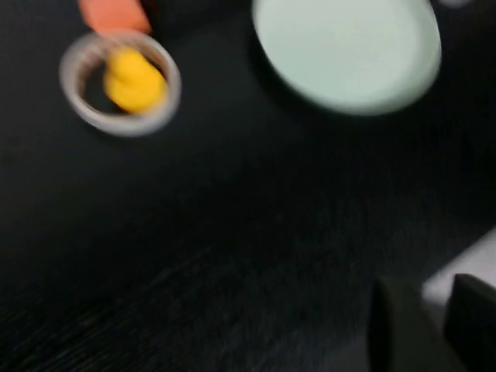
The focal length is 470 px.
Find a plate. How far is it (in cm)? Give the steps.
Position in the image: (349, 50)
Edge pixels: (266, 58), (441, 58)
Size in pixels = 441 - 266 = 175 px
Actual size ~ 18.6 cm
Depth = focal length * actual size / size in pixels = 470 * 18.6 / 175 = 50.0 cm
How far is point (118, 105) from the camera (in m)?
0.413
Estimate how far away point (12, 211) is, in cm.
37.9
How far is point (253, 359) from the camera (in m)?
0.370
